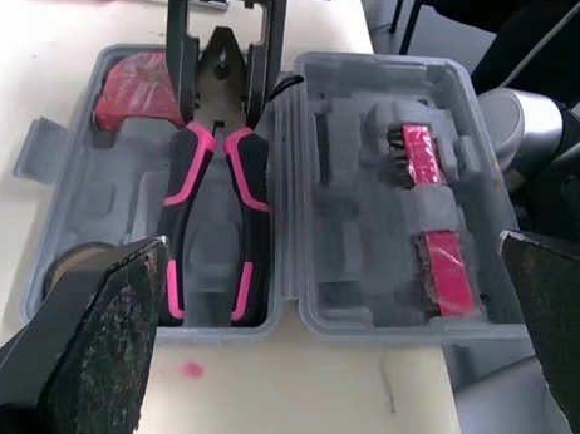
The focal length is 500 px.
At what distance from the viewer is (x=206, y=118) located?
28.1 centimetres

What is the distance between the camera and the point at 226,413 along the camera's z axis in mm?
219

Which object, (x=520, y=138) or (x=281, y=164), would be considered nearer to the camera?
(x=281, y=164)

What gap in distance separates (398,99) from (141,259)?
0.258 metres

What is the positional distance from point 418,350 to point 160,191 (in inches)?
6.08

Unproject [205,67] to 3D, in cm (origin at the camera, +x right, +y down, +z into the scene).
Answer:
(-4.8, -8.5, 27.7)

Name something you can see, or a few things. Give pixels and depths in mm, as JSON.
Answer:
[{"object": "open tool case", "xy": [358, 139], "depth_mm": 286}]

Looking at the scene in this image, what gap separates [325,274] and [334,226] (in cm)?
2.8

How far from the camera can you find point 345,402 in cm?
22.4

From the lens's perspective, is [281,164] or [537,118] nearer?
[281,164]

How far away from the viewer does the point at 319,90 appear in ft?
1.017

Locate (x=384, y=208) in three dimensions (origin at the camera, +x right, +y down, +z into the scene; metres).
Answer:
(0.050, -0.004, 0.261)

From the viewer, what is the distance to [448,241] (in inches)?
9.54

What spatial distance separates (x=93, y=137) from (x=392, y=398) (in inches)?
8.38

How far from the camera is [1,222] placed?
0.262 meters

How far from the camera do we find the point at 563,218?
1.163 feet

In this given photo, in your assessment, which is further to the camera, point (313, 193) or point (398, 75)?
point (398, 75)

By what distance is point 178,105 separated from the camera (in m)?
0.272
